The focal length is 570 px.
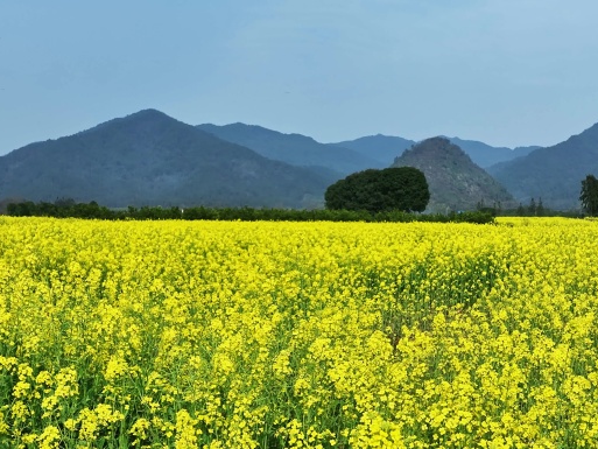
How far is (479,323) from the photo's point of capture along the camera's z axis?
33.0 ft

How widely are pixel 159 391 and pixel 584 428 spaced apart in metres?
4.36

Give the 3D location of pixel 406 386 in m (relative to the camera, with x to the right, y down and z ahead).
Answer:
(1.09, 1.64, 5.72)

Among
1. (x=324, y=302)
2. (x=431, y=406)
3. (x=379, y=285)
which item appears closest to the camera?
(x=431, y=406)

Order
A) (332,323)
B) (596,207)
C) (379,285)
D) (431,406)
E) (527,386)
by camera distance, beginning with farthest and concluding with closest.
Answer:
(596,207)
(379,285)
(332,323)
(527,386)
(431,406)

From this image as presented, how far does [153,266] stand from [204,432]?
8.33 meters

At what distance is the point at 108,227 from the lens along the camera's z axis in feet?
74.9

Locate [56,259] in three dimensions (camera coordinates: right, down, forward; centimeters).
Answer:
(-669, 97, 1578)

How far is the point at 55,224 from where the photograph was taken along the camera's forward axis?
25422mm

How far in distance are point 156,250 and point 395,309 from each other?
790 centimetres

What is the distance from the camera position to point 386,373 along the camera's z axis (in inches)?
251

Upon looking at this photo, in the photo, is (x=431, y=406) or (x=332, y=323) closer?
(x=431, y=406)

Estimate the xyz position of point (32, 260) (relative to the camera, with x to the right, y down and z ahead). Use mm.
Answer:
(-6351, 862, 13612)

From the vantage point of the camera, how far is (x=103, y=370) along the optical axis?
683 centimetres

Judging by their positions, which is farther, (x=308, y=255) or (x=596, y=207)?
(x=596, y=207)

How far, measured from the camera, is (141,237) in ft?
62.4

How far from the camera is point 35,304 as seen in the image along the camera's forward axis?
844 centimetres

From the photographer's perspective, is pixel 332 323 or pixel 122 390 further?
pixel 332 323

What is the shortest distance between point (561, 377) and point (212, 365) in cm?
419

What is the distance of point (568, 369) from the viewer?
6.65m

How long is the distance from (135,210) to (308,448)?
42.0 metres

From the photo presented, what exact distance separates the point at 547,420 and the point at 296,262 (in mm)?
9674

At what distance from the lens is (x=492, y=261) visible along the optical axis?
16.8 metres
